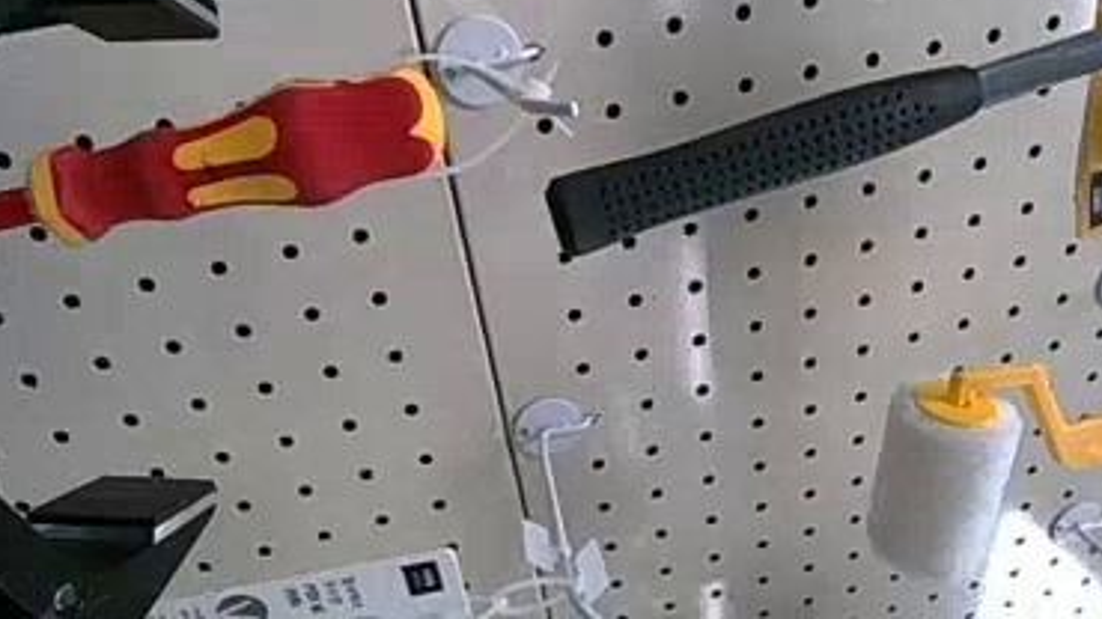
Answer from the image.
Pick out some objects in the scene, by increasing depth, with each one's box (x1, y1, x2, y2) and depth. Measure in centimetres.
- white paint roller: [867, 387, 1025, 583], 22.8 cm
- white pegboard hook: [414, 15, 581, 119], 24.5 cm
- white pegboard hook: [512, 399, 599, 455], 31.5 cm

